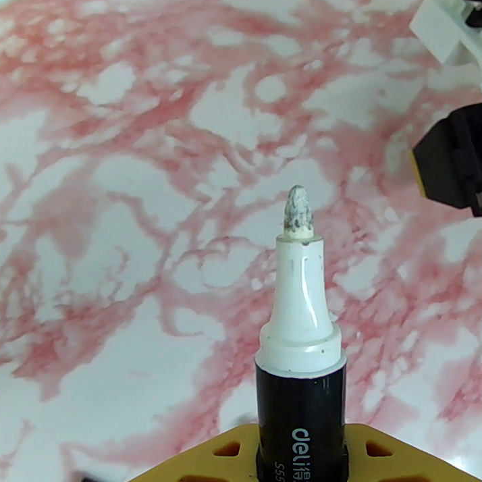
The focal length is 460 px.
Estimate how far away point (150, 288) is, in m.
0.284
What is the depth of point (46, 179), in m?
0.293
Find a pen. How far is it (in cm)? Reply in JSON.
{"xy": [301, 360], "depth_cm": 6.4}
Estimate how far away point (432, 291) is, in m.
0.336
